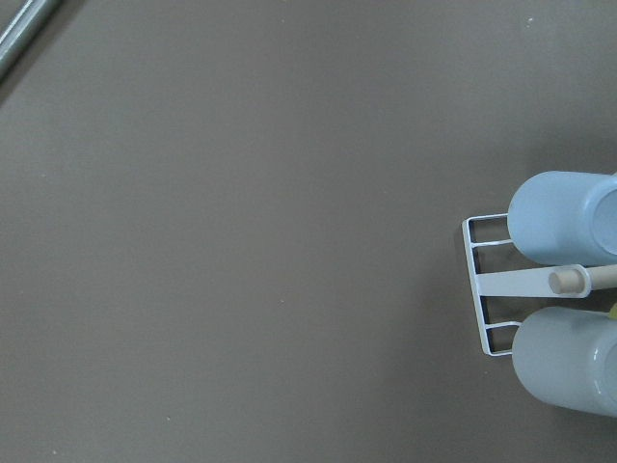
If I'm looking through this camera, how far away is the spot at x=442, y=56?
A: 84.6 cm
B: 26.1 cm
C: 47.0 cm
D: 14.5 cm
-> C
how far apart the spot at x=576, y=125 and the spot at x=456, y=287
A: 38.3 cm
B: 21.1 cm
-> B
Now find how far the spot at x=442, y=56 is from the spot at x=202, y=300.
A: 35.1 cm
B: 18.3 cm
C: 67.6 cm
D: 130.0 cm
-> A
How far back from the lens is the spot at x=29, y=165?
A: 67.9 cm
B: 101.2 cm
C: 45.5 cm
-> C
